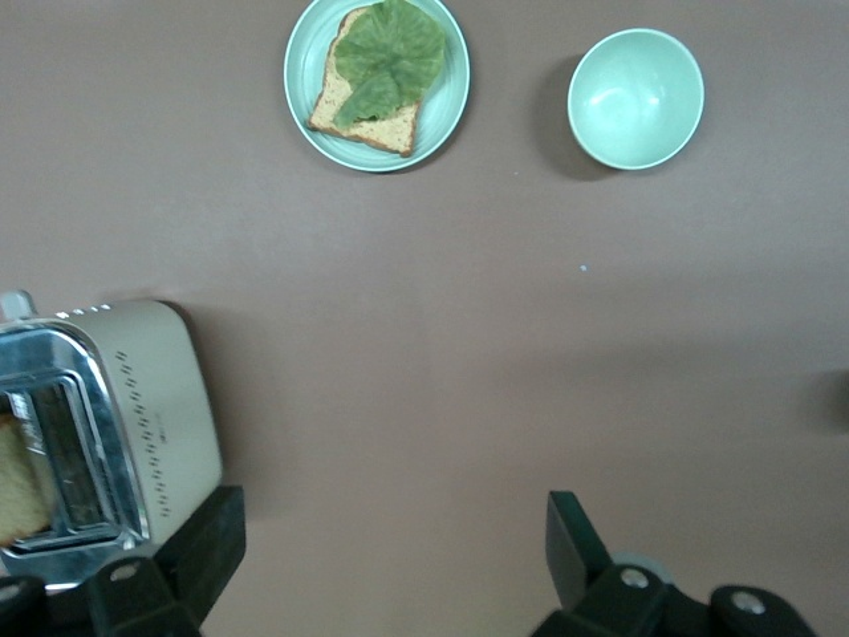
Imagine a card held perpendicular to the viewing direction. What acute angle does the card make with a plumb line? About 81 degrees.
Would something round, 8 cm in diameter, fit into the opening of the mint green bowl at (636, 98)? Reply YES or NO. YES.
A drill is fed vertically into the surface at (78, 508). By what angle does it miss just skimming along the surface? About 77 degrees.
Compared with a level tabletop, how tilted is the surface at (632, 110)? About 7 degrees.
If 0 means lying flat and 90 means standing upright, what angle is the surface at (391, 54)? About 6 degrees.
